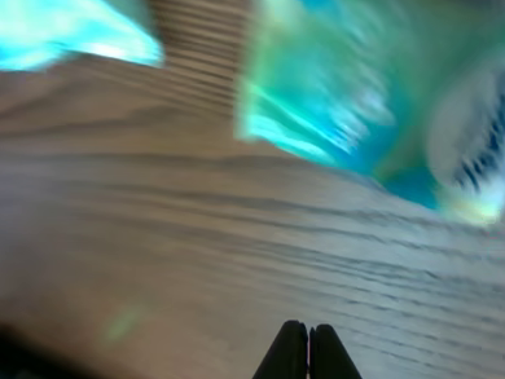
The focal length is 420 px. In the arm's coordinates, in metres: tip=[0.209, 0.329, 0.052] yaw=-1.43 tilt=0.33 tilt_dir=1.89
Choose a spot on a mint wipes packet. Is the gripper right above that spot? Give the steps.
Mint wipes packet: at (412, 74)
Where the gripper would land: (370, 213)
Error right in the image ≈ 0.010 m
Error up in the image ≈ 0.049 m
Image right, in the arm's axes = (cos(yaw), sin(yaw)) = (cos(-1.43), sin(-1.43)) = (0.140, -0.990)
Image up, in the arm's axes = (-sin(yaw), cos(yaw)) = (0.990, 0.140)
Move = error right × image right + error up × image up = 0.010 × (0.140, -0.990) + 0.049 × (0.990, 0.140) = (0.050, -0.003) m
Target = tip + move = (0.209, 0.329) + (0.050, -0.003) = (0.259, 0.326) m
Length of the move = √(0.050² + (-0.003)²) = 0.050 m
Lined up (within 0.02 m)? 0.050 ≥ 0.02, so no
